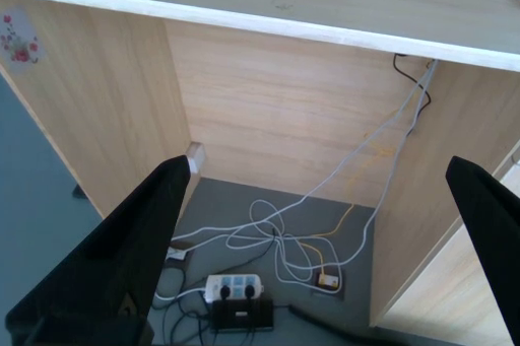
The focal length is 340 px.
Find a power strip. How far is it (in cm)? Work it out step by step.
Position in the image: (238, 288)
Endpoints: (205, 290), (262, 285)
Size in the image = sqrt((262 - 205)^2 + (290 - 285)^2) = 57 px
True size ≈ 18.8 cm
Distance = focal length * true size / size in the image = 340 * 18.8 / 57 = 112.1 cm
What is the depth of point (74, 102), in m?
0.630
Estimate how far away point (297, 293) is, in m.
1.148
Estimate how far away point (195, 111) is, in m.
1.112
